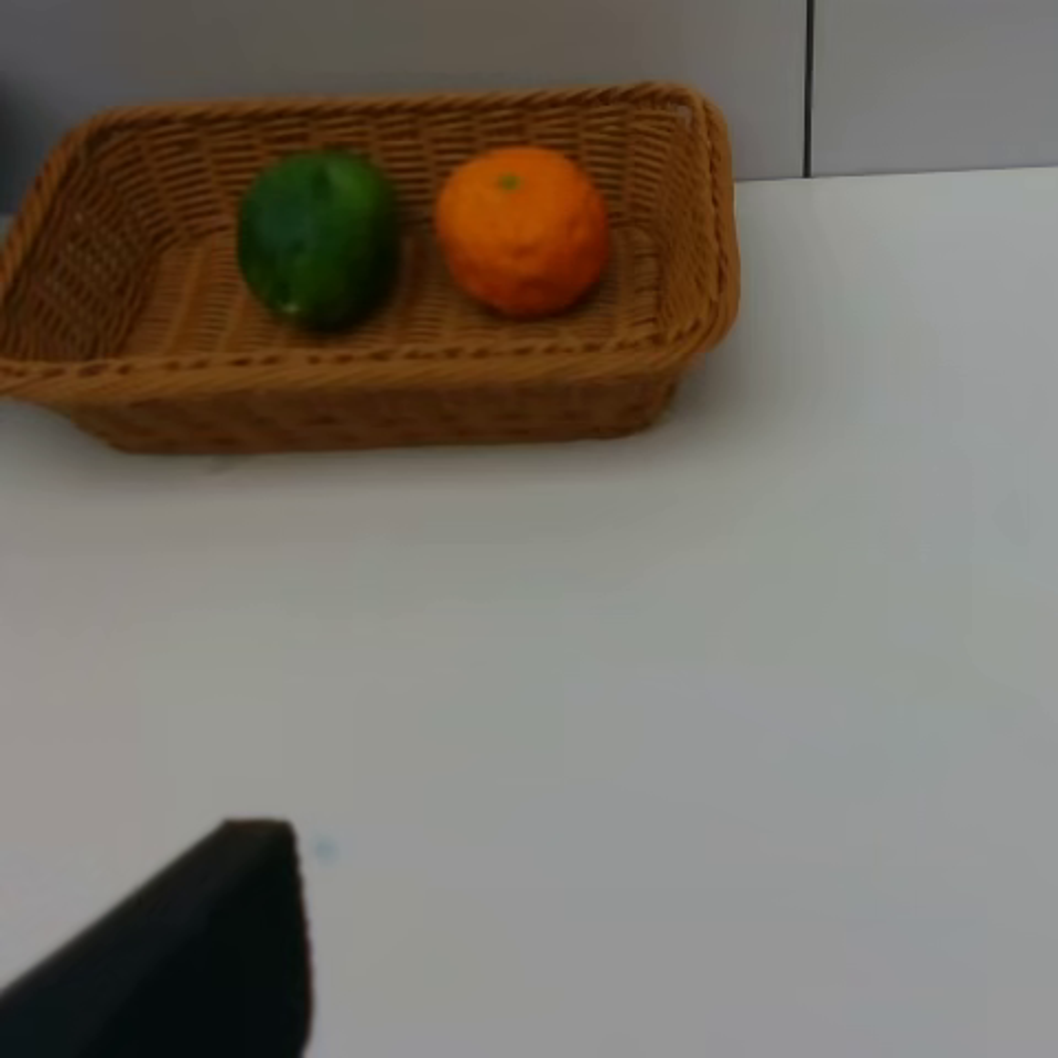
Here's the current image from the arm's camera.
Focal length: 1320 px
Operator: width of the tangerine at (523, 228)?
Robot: About 7.3 cm
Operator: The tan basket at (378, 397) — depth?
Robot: About 50.7 cm
